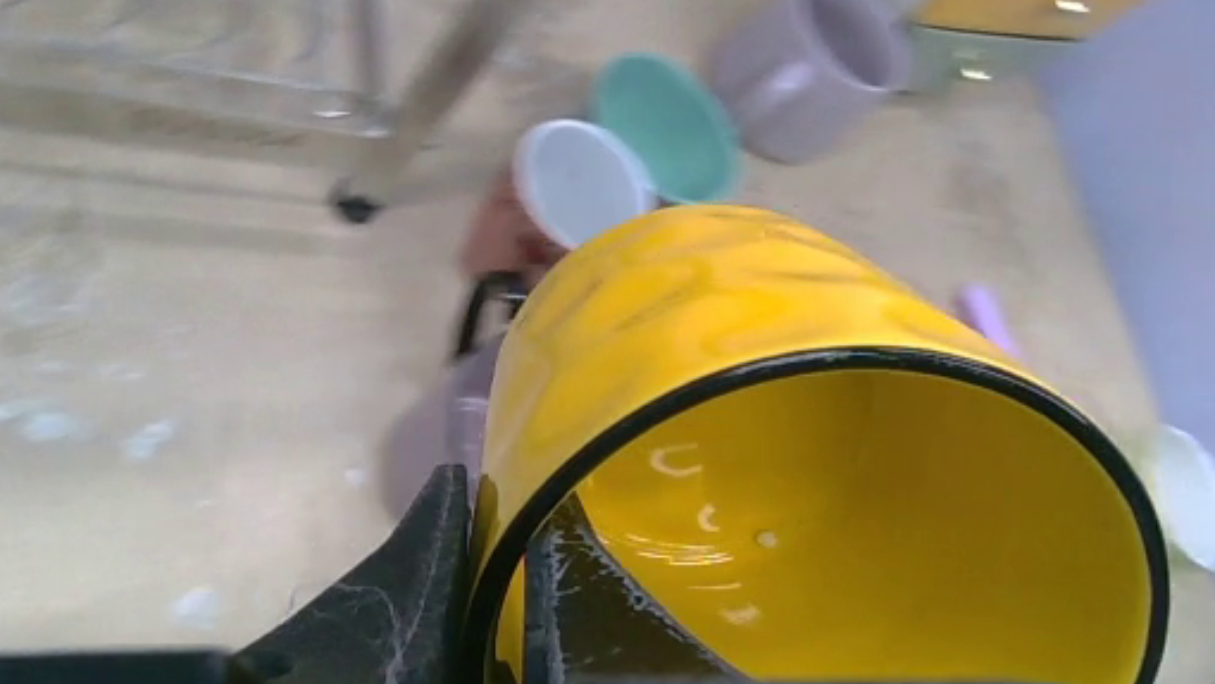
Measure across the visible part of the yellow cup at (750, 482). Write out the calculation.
Real size ≈ 7.8 cm
Endpoints: (479, 516), (1108, 439)
Size in the image = √((1108 − 479)² + (516 − 439)²) = 634 px
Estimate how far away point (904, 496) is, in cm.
16.2
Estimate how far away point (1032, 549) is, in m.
0.137
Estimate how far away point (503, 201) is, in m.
0.419
